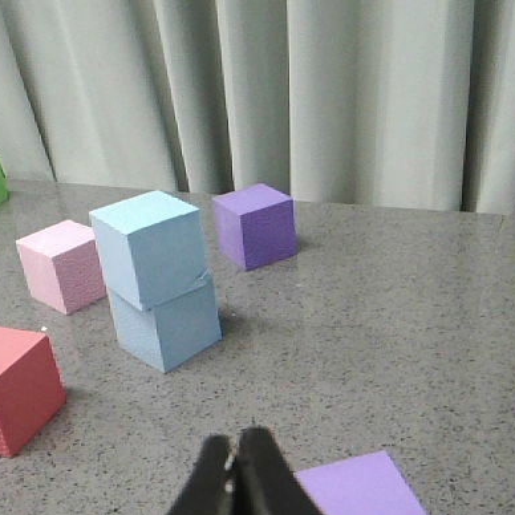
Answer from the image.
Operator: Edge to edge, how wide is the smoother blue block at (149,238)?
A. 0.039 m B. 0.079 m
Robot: B. 0.079 m
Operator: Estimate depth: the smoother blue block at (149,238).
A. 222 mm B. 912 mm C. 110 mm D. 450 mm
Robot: D. 450 mm
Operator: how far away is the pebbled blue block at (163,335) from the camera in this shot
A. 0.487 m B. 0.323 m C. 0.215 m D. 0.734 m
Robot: A. 0.487 m
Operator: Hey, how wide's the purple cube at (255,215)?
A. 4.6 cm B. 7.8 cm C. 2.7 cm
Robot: B. 7.8 cm
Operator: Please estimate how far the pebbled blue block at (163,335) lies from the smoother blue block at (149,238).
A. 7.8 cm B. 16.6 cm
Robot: A. 7.8 cm
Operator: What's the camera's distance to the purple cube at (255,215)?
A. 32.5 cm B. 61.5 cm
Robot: B. 61.5 cm
